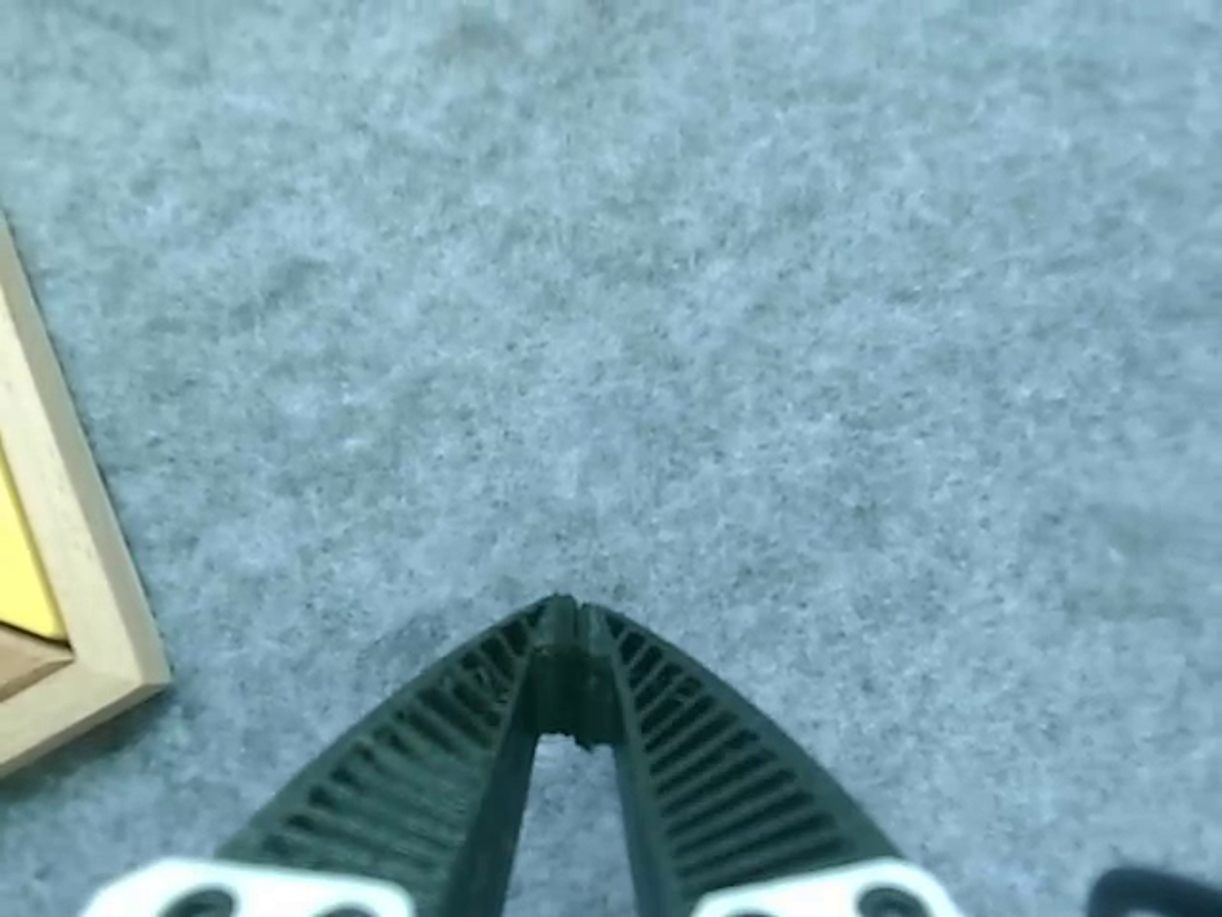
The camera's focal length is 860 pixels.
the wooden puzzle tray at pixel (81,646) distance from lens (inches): 5.5
